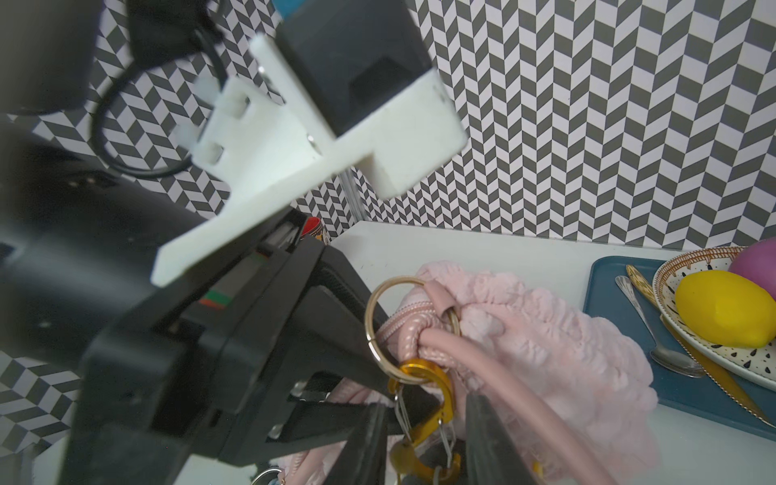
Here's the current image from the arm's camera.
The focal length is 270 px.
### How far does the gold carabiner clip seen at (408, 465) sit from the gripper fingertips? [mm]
Around 17 mm, I'd say.

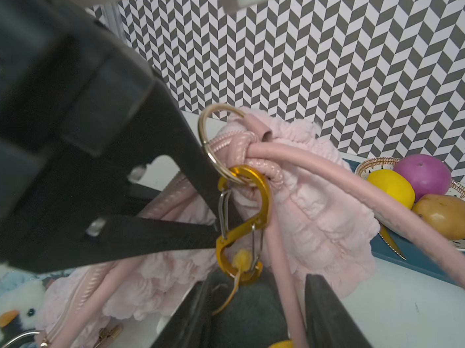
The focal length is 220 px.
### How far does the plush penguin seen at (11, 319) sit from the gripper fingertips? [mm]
Around 289 mm, I'd say.

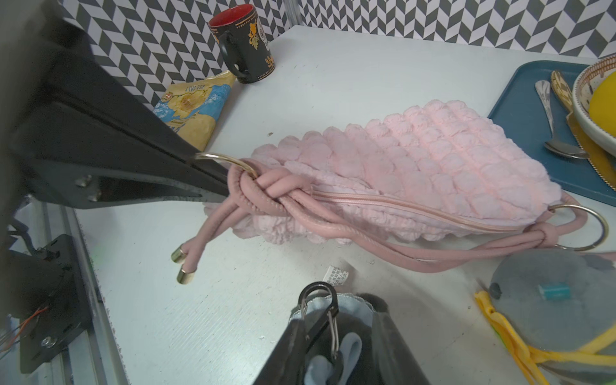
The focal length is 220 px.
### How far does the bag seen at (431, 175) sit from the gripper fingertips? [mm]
Around 146 mm, I'd say.

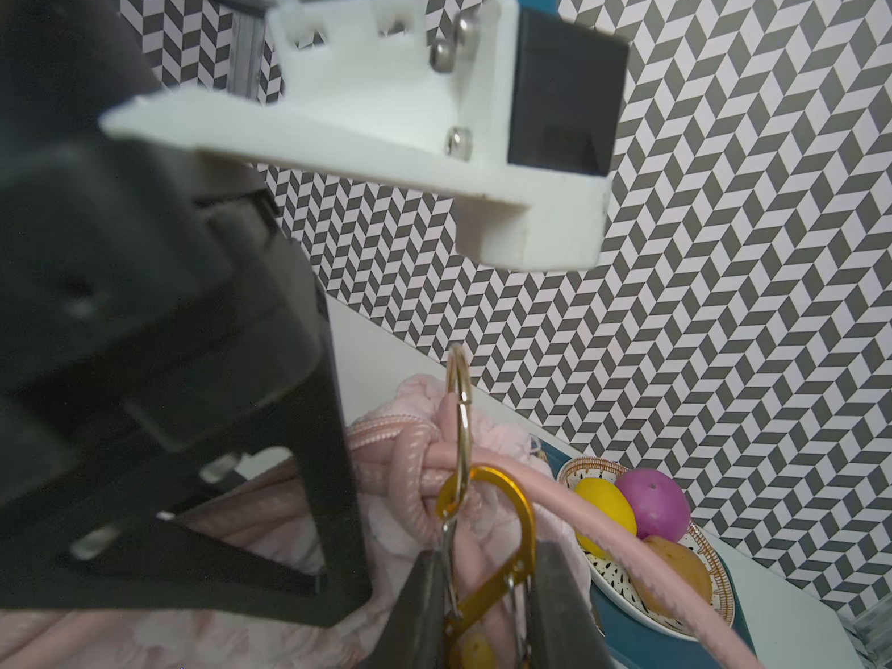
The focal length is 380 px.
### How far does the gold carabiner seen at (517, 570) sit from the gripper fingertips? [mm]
Around 16 mm, I'd say.

